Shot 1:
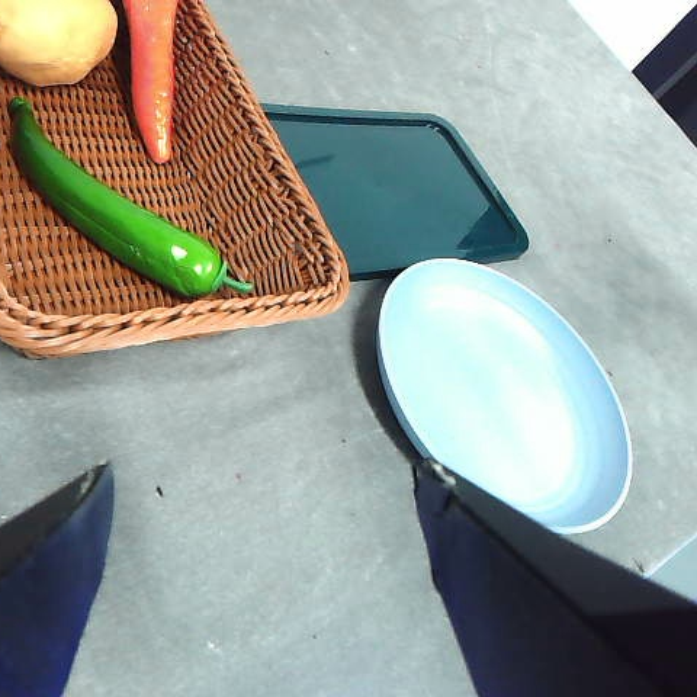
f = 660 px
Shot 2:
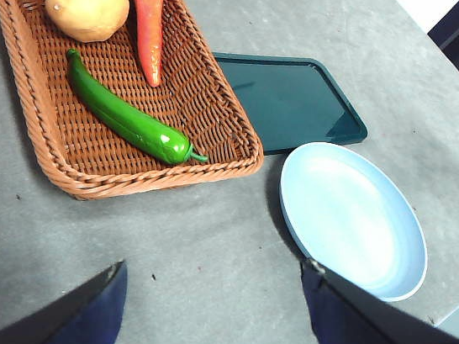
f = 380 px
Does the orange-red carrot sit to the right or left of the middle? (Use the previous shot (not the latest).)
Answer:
left
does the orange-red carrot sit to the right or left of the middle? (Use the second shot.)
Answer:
left
